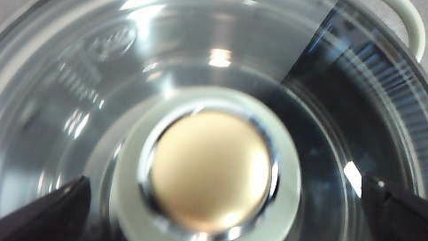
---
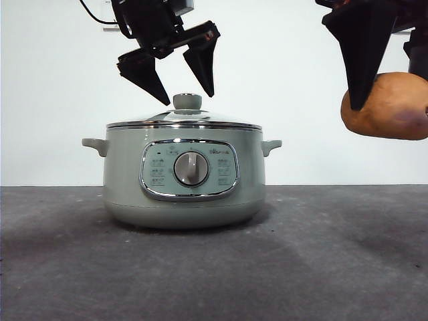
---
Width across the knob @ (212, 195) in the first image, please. About 3.9 cm, judging by the image.
